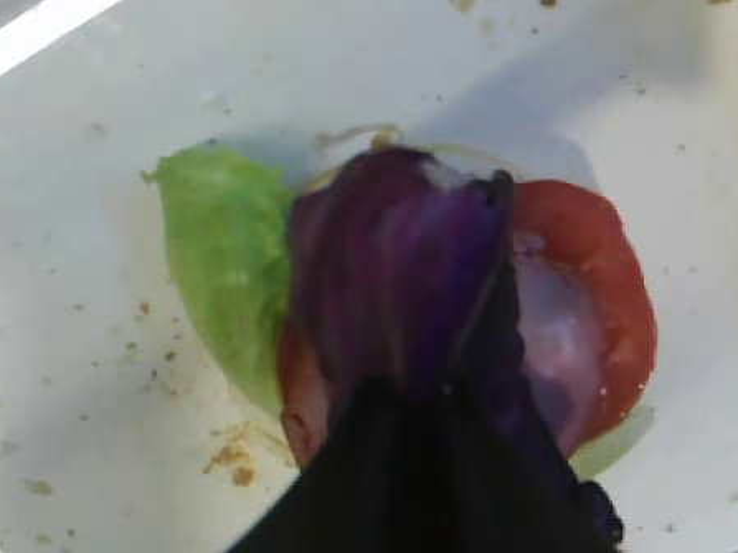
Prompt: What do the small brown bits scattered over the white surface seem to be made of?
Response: Food, like crumbs

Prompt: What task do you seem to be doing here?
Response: Picking or placing salad ingredients

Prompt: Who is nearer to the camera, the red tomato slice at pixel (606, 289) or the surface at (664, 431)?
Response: red tomato slice at pixel (606, 289)

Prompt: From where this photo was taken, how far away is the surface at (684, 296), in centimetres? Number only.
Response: 19

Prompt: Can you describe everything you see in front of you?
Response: I see a dark purple leaf in the middle, with red tomato to its right and lower left, and a light green leaf on the left. They are on a white surface dotted with small brown specks. My dark gripper reaches in from the bottom of the view, over the purple leaf.

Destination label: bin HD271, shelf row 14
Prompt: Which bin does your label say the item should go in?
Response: It should go in bin HD271.

